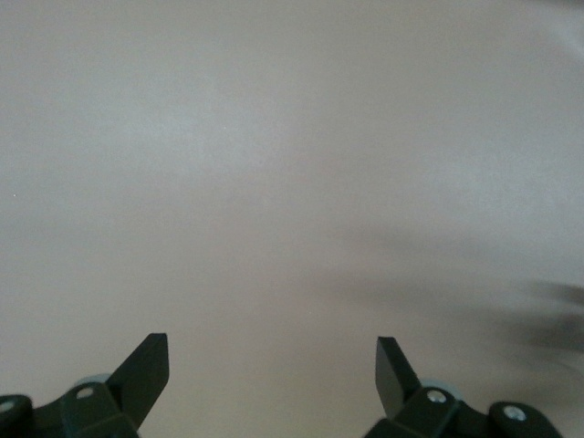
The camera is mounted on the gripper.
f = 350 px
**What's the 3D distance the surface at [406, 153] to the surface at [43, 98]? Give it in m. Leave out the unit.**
0.613

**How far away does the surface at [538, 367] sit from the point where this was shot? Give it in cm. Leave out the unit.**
61.2

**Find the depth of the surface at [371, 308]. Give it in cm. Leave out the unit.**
61.0

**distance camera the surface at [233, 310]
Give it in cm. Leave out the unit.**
61.5

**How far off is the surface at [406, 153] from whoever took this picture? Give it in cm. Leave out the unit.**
58.4

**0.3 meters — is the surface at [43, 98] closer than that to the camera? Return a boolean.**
False

